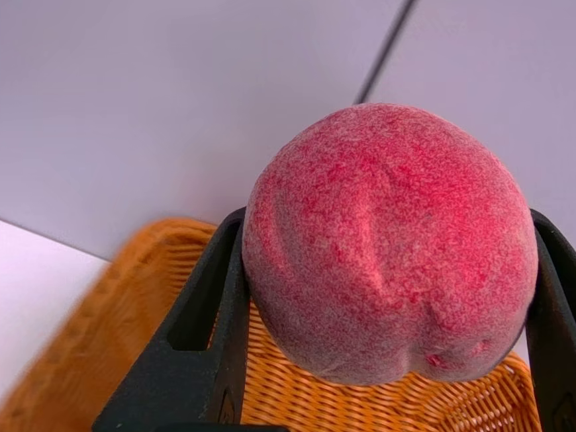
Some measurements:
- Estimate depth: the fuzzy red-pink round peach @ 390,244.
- 8.2cm
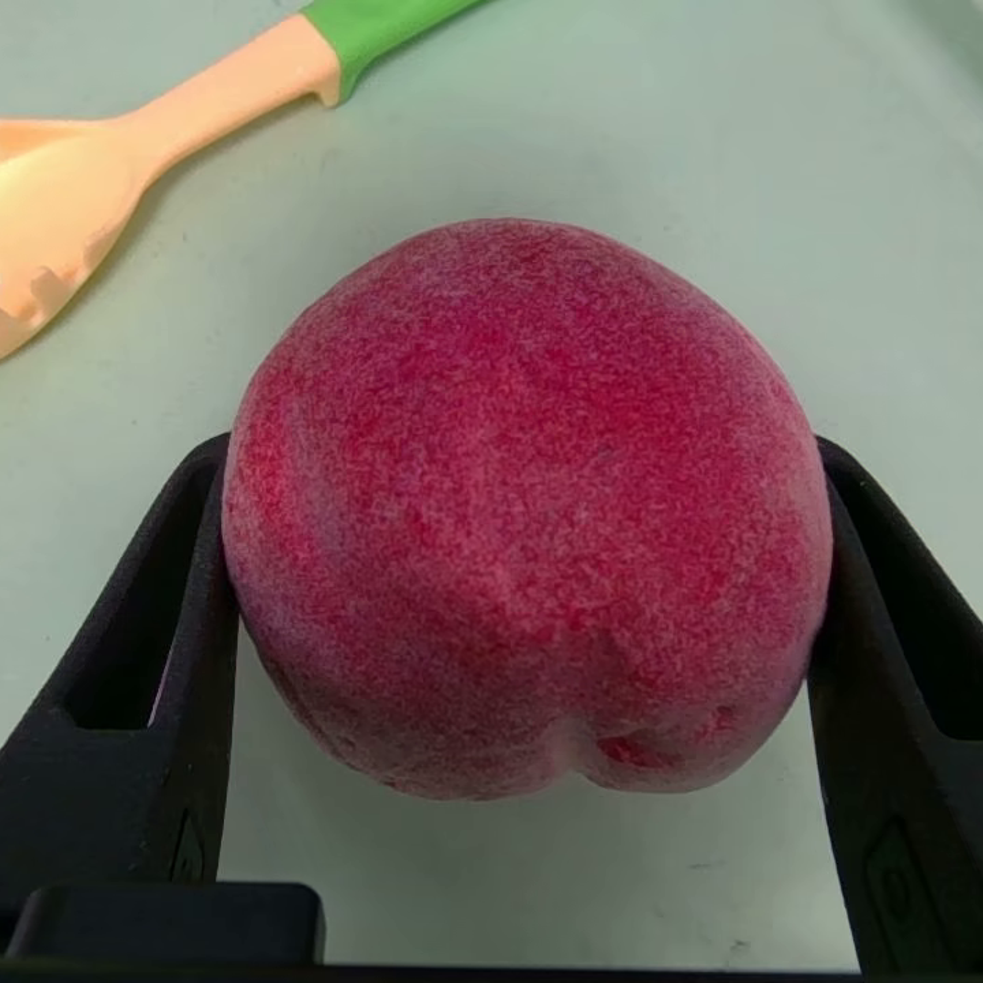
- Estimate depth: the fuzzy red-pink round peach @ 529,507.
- 8.0cm
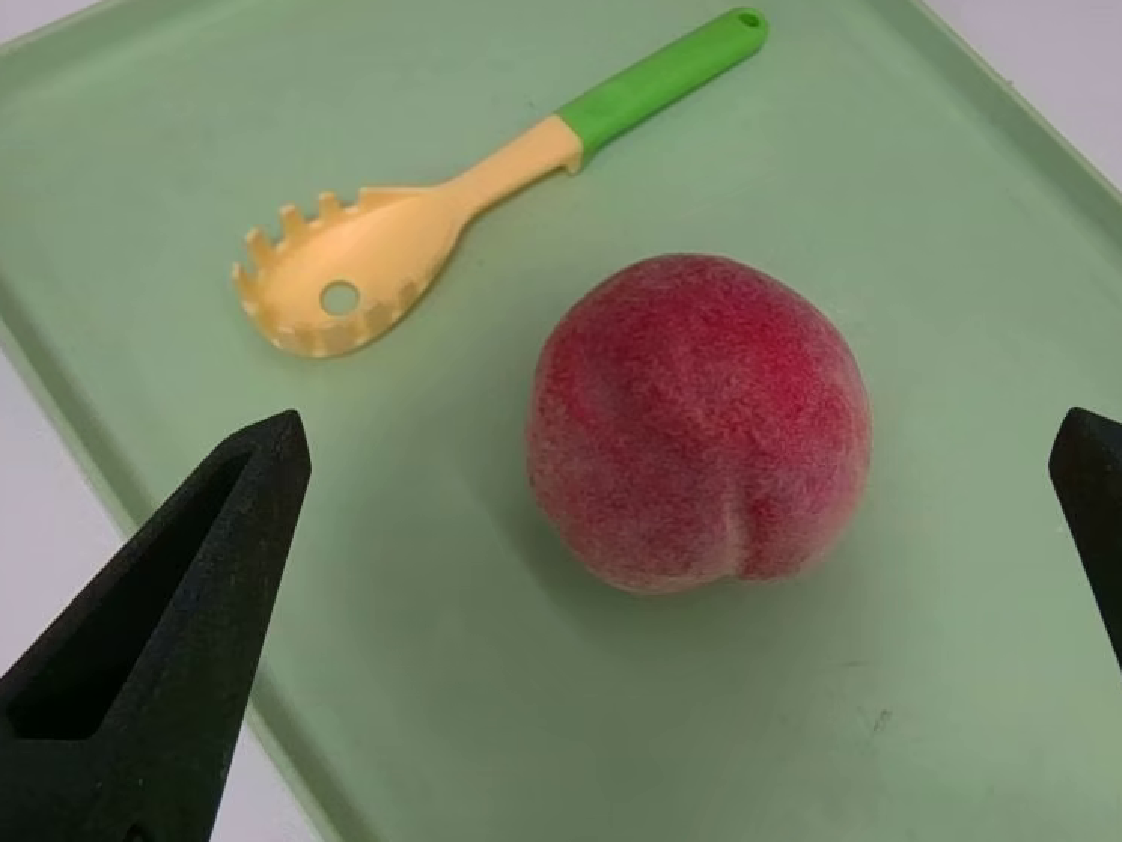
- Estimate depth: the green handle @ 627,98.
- 26.7cm
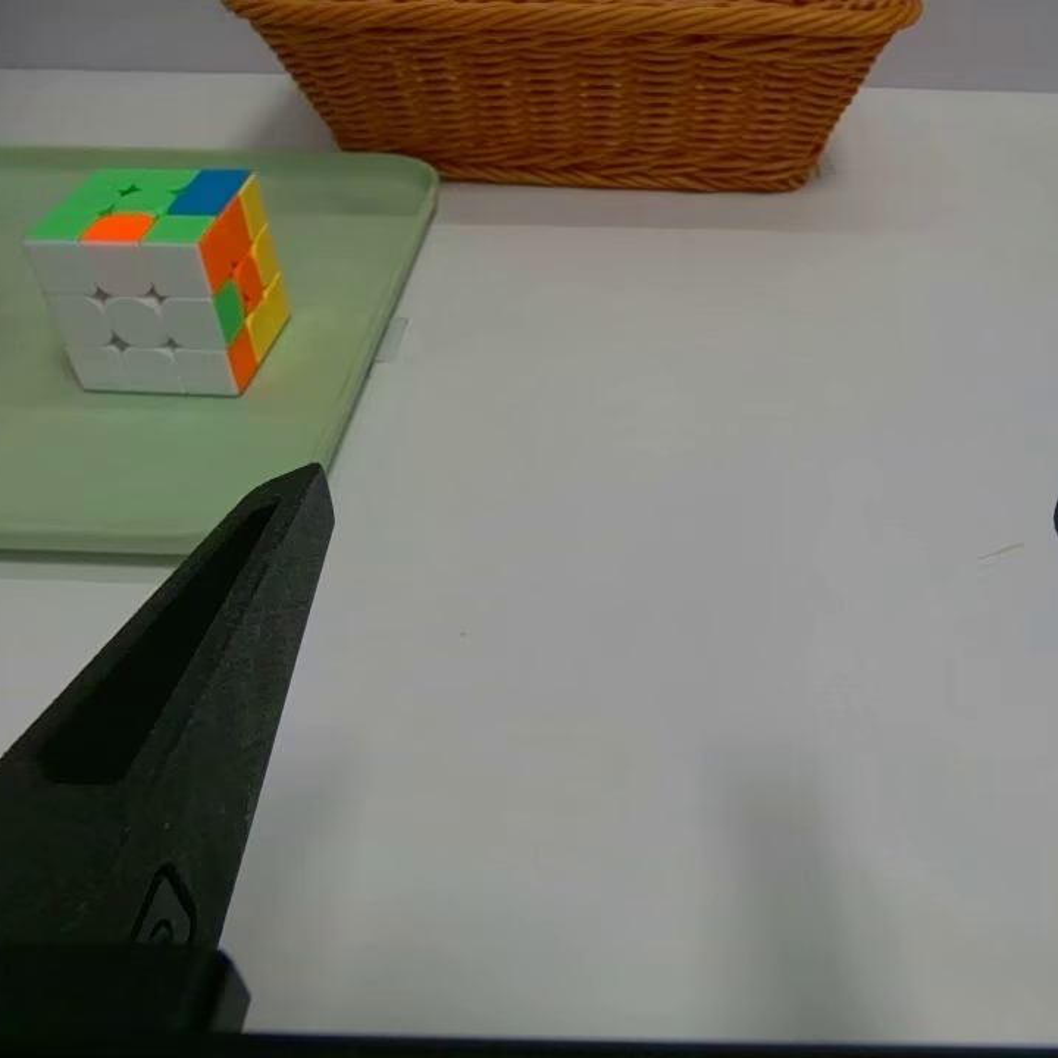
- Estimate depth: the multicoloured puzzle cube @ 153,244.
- 28.2cm
